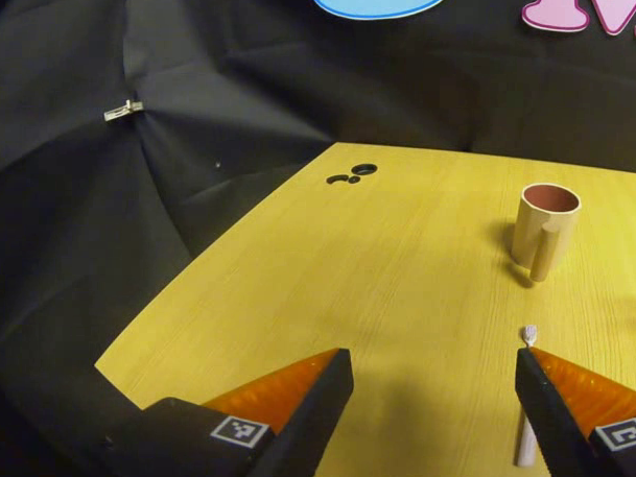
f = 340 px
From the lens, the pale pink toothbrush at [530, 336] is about 26.6 cm away.
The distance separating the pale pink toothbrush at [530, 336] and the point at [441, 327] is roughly 9.1 cm.
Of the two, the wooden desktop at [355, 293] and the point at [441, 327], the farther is the wooden desktop at [355, 293].
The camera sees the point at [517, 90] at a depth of 45.2 cm.
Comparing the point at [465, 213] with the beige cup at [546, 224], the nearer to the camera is the beige cup at [546, 224].
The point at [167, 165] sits 69.5 cm from the camera.
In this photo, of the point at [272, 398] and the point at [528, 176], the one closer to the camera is the point at [272, 398].
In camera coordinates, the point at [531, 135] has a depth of 50.5 cm.
